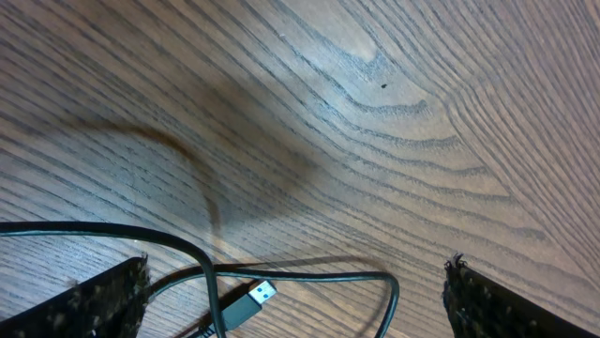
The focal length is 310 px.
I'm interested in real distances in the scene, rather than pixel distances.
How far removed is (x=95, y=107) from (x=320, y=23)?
102mm

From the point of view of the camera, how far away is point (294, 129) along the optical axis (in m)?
0.147

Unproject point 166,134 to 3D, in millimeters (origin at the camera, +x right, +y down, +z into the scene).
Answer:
(-60, -16, 136)

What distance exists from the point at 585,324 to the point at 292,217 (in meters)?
0.291

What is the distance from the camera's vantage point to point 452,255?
199 millimetres

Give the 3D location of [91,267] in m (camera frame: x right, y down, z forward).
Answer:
(-0.105, 0.049, 0.151)

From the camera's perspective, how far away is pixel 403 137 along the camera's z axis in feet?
0.526

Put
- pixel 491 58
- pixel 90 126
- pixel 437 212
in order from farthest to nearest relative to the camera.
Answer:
pixel 437 212 > pixel 491 58 > pixel 90 126

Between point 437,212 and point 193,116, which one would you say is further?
point 437,212

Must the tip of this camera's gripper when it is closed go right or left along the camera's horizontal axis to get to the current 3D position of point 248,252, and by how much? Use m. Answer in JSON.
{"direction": "left", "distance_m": 0.027}

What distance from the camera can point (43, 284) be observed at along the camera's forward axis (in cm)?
14.9

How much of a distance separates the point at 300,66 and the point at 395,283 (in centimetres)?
14.6

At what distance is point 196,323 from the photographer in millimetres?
175

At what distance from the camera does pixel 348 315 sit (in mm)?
199

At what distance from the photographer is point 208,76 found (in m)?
0.131

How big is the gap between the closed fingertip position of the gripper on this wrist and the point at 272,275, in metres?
0.083

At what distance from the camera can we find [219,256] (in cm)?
16.3

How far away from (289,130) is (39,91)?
10.3 centimetres

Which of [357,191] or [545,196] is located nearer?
[357,191]

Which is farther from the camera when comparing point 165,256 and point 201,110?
point 165,256

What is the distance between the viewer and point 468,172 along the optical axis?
0.582ft

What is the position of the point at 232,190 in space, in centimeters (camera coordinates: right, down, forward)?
(-3.4, 1.0, 15.1)

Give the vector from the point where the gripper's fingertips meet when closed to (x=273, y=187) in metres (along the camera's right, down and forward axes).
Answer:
(-0.013, -0.025, 0.060)

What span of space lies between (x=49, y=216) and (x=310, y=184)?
0.123 m

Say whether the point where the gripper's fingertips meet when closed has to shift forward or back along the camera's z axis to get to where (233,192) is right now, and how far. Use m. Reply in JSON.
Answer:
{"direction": "forward", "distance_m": 0.057}

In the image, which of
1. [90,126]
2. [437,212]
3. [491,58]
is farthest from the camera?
[437,212]

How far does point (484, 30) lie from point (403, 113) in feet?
0.182
